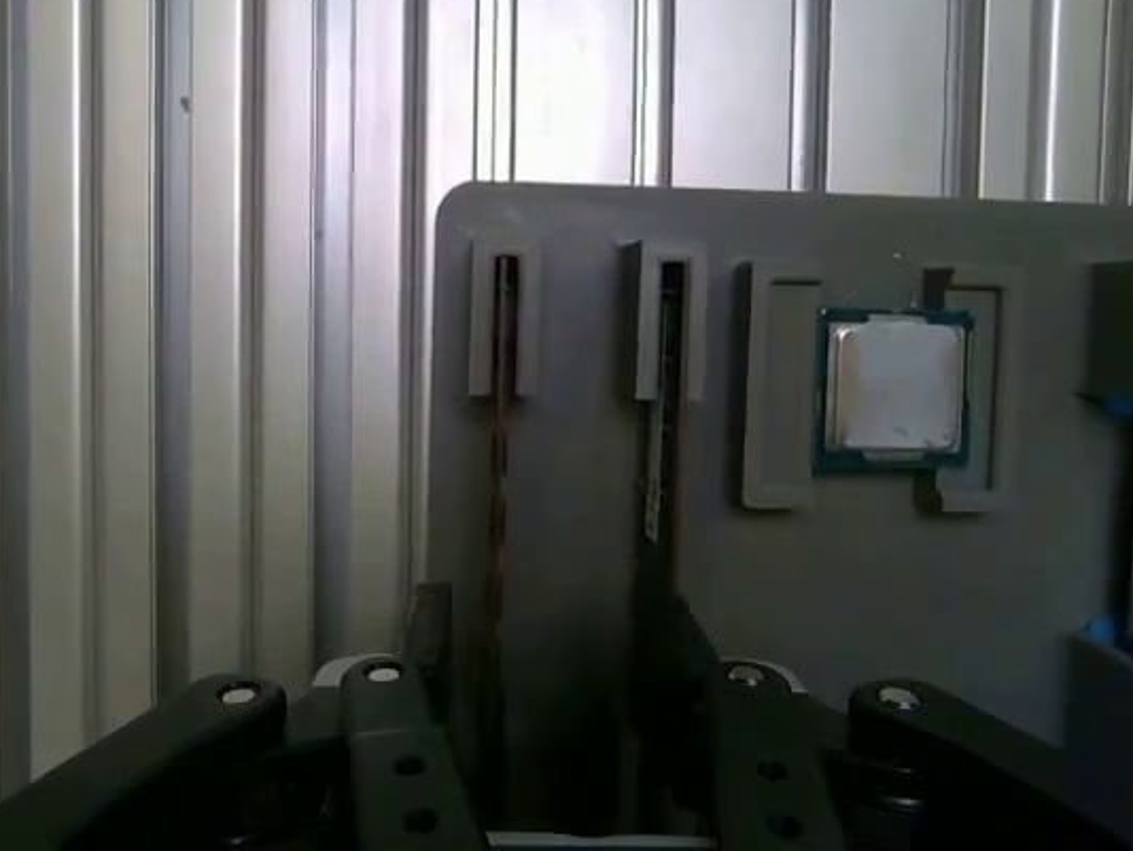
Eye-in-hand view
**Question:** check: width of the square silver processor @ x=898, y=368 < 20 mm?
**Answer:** no

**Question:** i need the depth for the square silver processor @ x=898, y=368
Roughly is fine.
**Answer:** Around 0.19 m.

